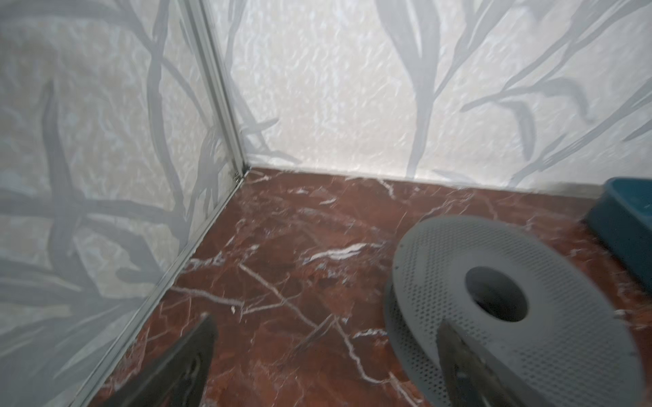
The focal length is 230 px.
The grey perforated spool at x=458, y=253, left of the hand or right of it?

right

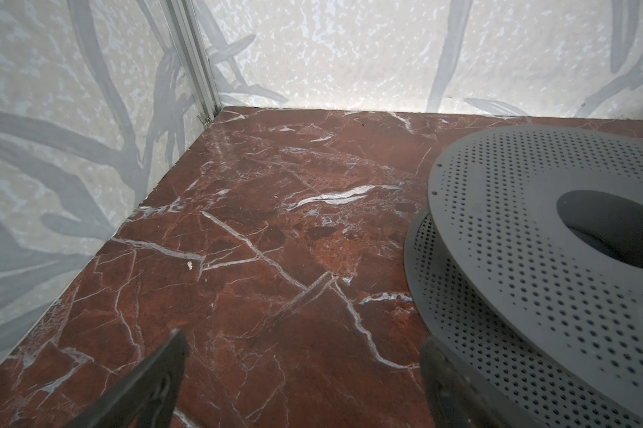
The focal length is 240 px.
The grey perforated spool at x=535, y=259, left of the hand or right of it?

right

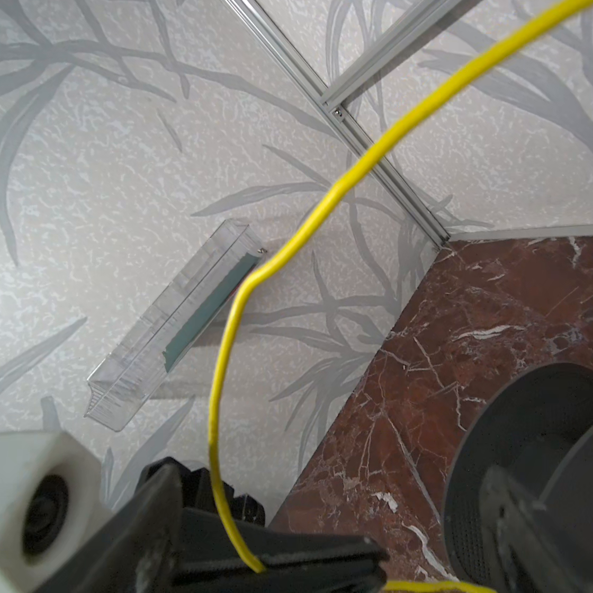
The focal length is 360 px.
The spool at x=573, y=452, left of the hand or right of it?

right

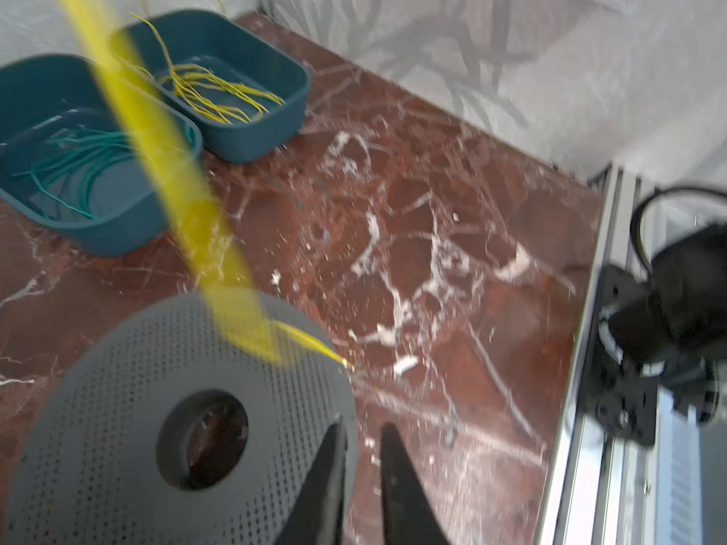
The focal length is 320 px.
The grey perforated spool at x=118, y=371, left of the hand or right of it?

left

